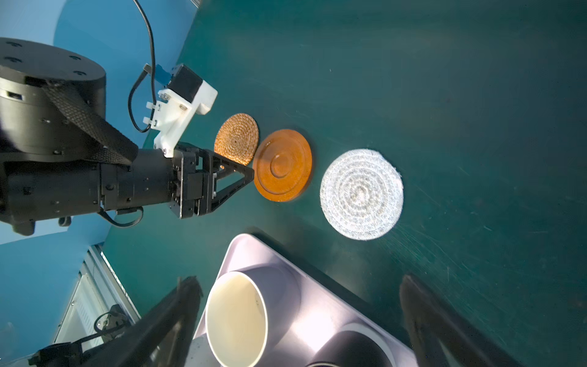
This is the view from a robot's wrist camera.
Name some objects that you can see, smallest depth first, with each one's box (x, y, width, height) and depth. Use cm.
white plastic tray: [194, 234, 223, 133], 26.2 cm
white woven coaster: [320, 149, 83, 91], 26.5 cm
white cup: [205, 265, 95, 102], 28.0 cm

